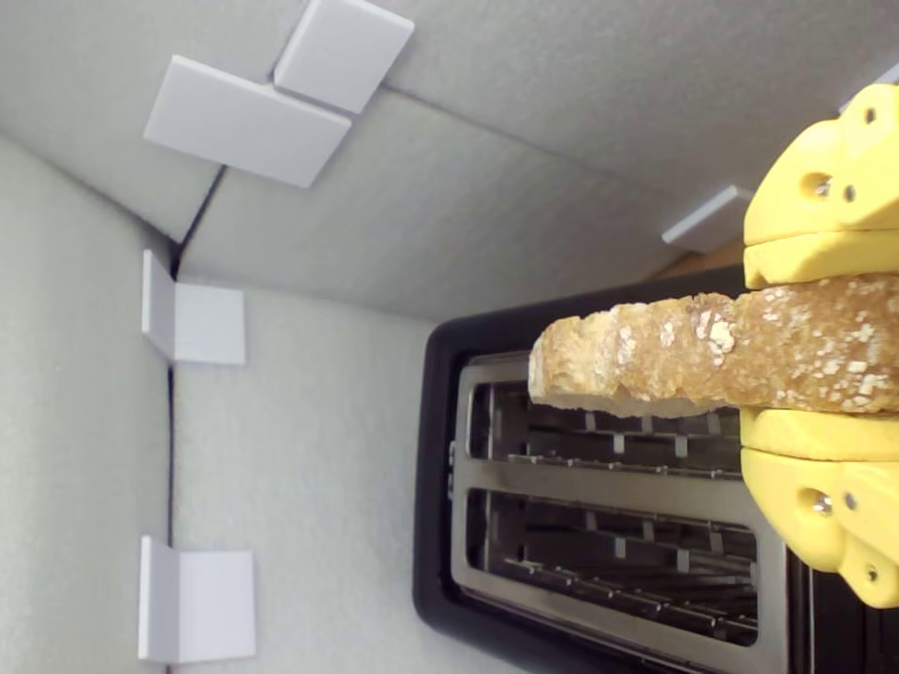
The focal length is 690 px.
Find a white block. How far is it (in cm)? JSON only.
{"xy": [226, 120], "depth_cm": 45.1}
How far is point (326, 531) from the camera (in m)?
0.578
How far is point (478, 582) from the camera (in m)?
0.463
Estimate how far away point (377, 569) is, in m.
0.586
